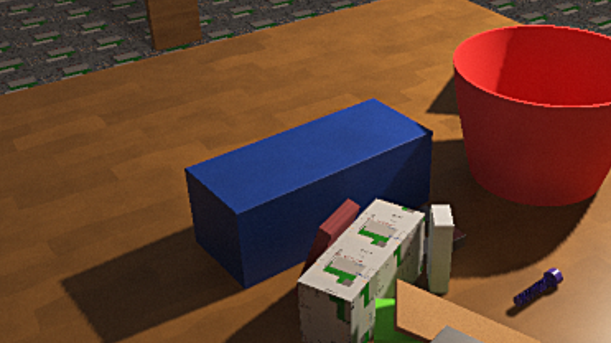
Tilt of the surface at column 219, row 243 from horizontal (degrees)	90°
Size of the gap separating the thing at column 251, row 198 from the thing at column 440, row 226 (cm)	8.1 centimeters
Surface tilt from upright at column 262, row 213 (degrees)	1°
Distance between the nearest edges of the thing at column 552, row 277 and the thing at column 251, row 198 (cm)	15.7 centimeters
